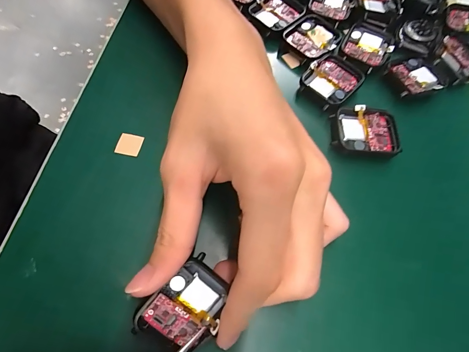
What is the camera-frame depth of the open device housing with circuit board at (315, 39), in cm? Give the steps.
Edge pixels: (297, 22), (332, 50)
Physical size parallel to the image plane ≈ 3.7 cm
Size in the image = √((332 − 297)² + (50 − 22)²) = 45 px
Focal length ≈ 290 px
Depth = focal length × physical size ÷ size in the image = 290 × 3.7 ÷ 45 = 23.8 cm
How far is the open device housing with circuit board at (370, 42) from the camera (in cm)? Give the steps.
Edge pixels: (346, 34), (391, 54)
Physical size parallel to the image plane ≈ 4.0 cm
Size in the image = √((391 − 346)² + (54 − 34)²) = 49 px
Depth = focal length × physical size ÷ size in the image = 290 × 4.0 ÷ 49 = 23.7 cm
